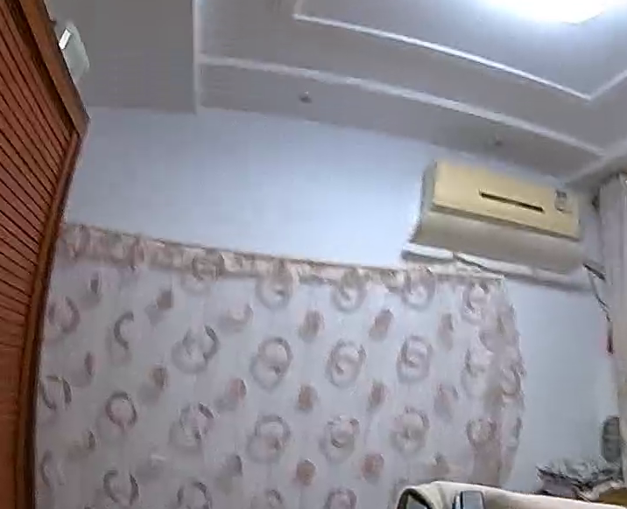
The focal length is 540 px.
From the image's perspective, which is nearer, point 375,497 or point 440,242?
point 375,497

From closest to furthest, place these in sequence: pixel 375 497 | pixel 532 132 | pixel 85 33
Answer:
pixel 85 33 < pixel 375 497 < pixel 532 132

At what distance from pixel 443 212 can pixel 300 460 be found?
1.229m

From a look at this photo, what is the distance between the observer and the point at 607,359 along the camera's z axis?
2496 mm

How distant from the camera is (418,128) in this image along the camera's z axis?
256.3cm

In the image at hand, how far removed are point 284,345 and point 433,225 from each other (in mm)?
827

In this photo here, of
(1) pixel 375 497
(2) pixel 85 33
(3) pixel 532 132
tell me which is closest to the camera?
(2) pixel 85 33

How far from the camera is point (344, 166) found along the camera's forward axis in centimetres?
253.9

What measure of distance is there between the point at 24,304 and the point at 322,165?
1.625 meters

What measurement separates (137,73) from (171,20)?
0.402 metres

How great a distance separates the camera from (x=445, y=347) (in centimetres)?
236.0

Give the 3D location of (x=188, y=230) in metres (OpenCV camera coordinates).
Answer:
(-0.545, -0.120, 2.327)

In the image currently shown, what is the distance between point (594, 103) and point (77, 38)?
6.623 feet

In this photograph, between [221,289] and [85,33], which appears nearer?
[85,33]

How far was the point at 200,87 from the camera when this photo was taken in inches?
92.18

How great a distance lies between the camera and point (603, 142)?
7.816 feet

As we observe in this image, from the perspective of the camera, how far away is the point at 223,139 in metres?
2.481

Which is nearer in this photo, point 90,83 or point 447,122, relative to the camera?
point 90,83

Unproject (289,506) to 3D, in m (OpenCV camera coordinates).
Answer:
(-0.133, 1.026, 2.077)

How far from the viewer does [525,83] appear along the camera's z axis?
2.104m

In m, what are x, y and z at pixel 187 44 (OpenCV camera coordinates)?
(-0.514, -0.819, 1.951)

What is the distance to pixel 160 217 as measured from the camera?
2.326 m

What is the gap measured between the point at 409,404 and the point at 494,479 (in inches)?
21.33
